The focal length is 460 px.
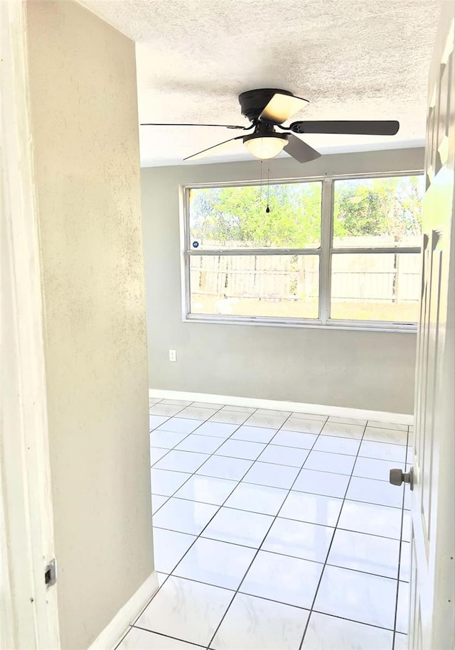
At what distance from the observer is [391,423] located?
413cm

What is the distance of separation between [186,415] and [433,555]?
12.3ft

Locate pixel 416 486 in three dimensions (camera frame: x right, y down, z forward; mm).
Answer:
(471, 405, 1150)

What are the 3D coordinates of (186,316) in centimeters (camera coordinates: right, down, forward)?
(-42, -9, 473)

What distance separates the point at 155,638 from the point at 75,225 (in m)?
1.60

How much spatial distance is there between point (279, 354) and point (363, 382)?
0.81m

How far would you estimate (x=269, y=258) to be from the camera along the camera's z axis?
4422 mm

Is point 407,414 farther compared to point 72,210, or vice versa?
point 407,414

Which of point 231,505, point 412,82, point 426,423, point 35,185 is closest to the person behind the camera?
point 426,423

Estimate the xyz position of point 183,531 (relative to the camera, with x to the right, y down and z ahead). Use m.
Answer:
(-0.24, 1.13, 2.51)

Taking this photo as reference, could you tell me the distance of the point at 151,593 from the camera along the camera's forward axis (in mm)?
2023

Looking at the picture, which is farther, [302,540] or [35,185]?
[302,540]

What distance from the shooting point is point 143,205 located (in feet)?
15.4

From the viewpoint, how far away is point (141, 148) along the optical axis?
12.5ft

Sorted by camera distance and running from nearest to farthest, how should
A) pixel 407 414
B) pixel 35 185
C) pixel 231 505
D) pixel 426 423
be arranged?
pixel 426 423
pixel 35 185
pixel 231 505
pixel 407 414

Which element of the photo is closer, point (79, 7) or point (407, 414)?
point (79, 7)

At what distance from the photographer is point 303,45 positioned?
1853 millimetres

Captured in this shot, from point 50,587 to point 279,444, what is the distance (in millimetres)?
2896

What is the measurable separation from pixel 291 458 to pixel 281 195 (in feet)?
7.77

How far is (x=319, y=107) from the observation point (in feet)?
9.06

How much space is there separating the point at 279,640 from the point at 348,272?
307 centimetres

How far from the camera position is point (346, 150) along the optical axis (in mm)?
3934

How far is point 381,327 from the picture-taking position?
4.12 meters
